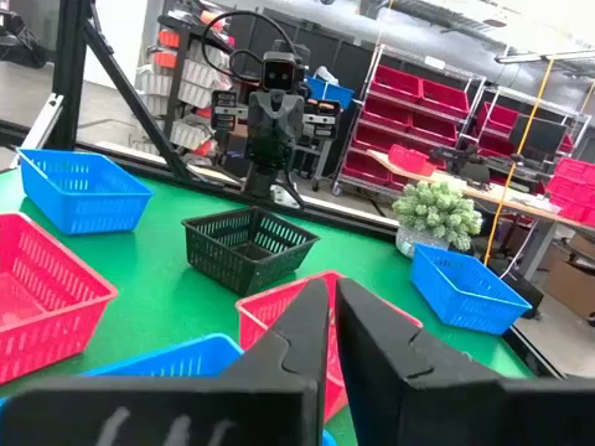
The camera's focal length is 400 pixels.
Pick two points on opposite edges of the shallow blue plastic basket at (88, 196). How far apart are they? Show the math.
Actual span ≈ 15.4 cm
Edge pixels: (25, 192), (150, 192)
Apparent span = 150 - 25 = 125 px
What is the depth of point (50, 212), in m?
0.467
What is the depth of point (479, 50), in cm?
466.0
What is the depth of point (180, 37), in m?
2.527
